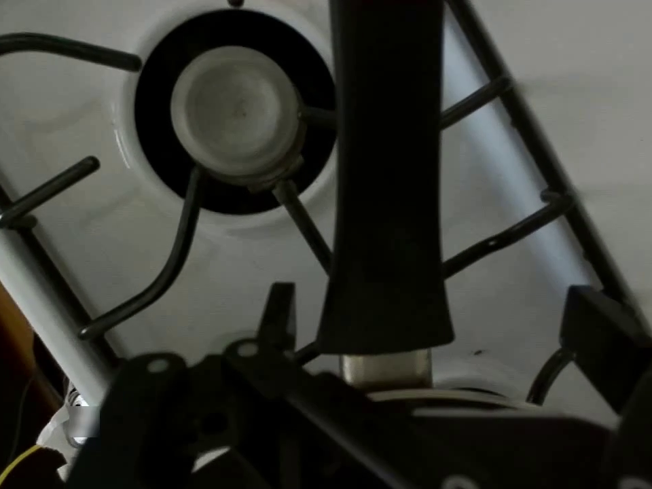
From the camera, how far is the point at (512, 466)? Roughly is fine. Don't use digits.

Three inches

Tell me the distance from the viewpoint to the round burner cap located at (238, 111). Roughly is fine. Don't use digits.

Nine inches

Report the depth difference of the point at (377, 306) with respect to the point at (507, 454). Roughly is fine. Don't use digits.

Three inches

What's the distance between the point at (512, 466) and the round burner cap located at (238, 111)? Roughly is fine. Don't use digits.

Eight inches

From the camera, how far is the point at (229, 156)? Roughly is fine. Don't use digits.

Nine inches

